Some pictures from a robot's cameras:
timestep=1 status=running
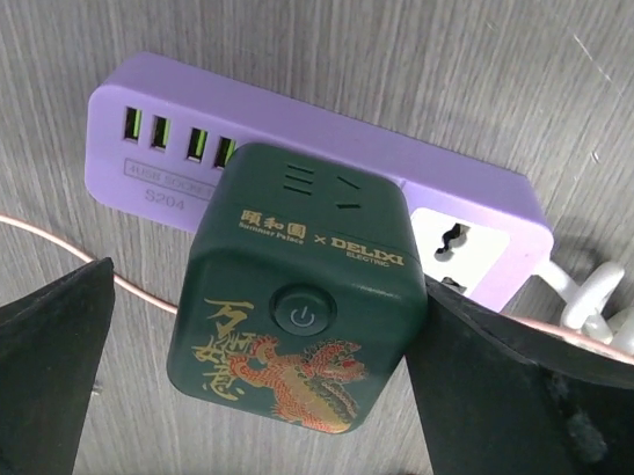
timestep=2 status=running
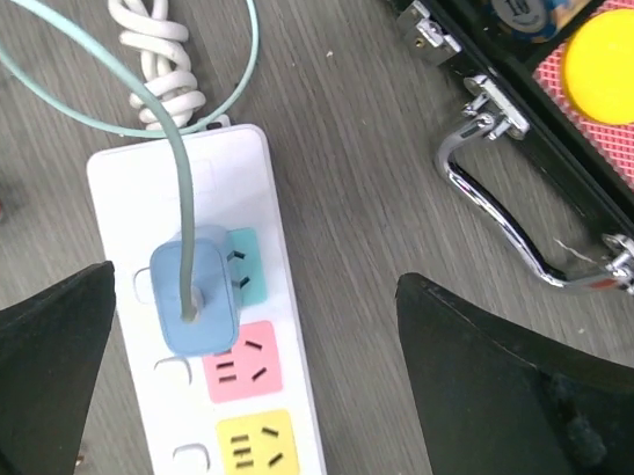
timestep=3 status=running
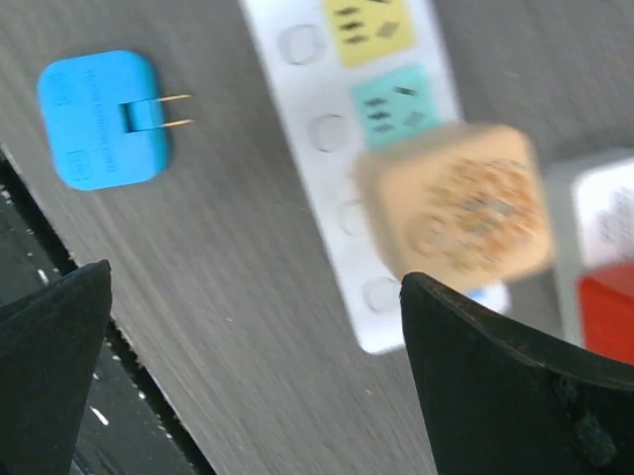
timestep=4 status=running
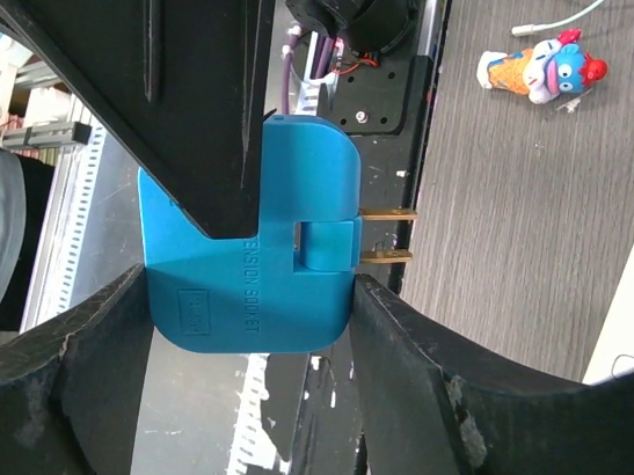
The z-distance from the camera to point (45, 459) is 3 in.
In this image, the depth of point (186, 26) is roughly 4 in.
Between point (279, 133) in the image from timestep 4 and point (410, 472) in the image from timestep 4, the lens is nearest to point (410, 472) in the image from timestep 4.
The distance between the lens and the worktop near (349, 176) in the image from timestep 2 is 10 in.
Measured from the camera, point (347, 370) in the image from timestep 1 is 5 in away.
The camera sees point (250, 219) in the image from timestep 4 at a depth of 4 in.
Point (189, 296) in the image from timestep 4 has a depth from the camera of 5 in.
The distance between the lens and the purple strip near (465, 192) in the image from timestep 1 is 7 in.
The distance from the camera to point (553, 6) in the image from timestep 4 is 15 in.
